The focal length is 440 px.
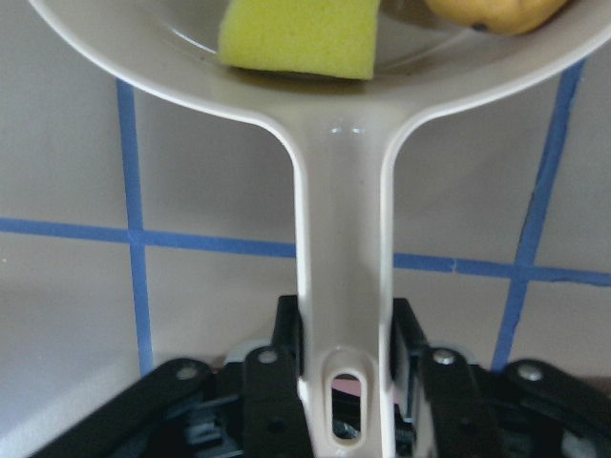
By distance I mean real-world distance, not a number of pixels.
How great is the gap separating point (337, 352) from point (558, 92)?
188mm

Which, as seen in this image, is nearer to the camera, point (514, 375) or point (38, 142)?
point (514, 375)

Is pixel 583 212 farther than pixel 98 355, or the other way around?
pixel 98 355

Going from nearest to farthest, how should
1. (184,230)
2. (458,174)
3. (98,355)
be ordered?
(458,174)
(184,230)
(98,355)

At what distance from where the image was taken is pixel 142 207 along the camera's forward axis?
0.27 meters

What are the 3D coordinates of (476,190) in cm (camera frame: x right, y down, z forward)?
(9.4, -2.1, 24.8)

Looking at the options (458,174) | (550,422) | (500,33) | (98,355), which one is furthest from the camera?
(98,355)

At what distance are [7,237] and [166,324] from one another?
0.12 metres

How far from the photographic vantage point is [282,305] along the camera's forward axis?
143 millimetres

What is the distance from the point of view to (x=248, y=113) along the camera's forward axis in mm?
135

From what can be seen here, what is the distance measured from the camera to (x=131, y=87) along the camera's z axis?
9.86 inches

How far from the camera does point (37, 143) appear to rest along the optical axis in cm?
26.3

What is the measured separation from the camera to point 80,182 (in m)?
0.27

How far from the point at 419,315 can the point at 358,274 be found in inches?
5.56

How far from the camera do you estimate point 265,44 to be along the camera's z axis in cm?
15.3

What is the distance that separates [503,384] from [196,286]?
21.1 cm

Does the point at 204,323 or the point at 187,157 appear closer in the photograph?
the point at 187,157

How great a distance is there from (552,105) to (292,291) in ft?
0.59

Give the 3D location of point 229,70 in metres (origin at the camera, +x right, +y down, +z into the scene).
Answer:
(-0.031, -0.061, 0.170)

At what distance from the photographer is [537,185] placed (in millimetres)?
245

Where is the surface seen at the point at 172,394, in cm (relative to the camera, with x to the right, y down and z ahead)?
(-2.9, 3.6, 9.4)

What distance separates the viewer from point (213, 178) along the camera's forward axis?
259 millimetres

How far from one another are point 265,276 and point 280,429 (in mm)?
191
